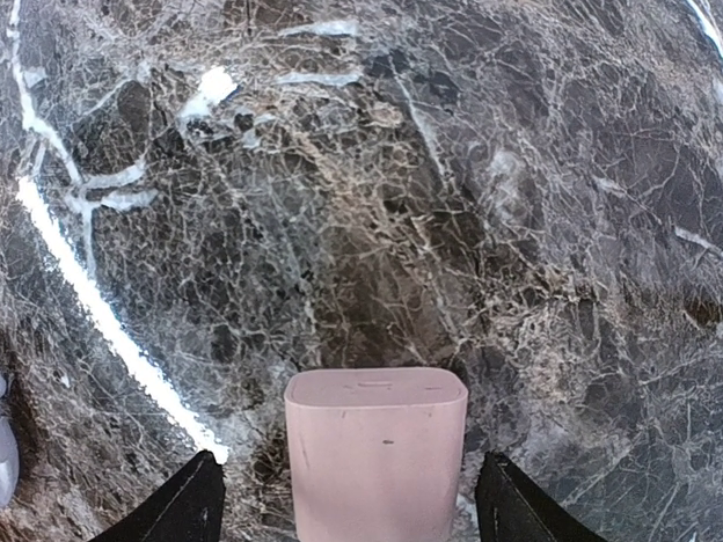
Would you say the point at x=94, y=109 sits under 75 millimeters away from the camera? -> No.
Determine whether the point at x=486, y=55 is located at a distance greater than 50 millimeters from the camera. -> Yes.
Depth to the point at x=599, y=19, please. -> Roughly 103 millimeters.
